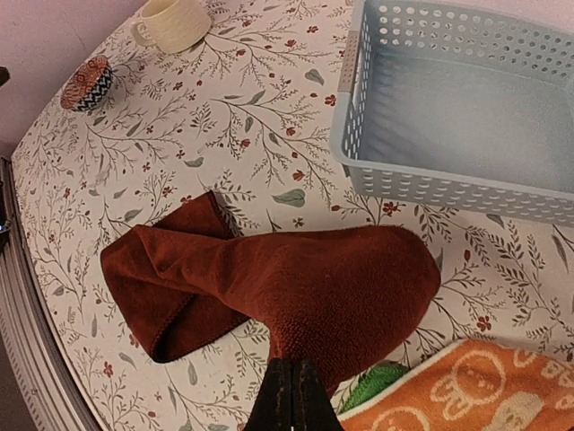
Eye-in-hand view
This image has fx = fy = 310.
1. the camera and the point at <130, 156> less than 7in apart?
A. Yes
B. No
B
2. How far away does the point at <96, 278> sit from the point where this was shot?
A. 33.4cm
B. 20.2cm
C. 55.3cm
A
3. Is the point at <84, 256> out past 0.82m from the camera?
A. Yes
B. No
B
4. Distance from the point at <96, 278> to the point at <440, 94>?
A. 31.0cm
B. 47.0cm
B
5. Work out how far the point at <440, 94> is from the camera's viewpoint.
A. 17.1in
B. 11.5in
B
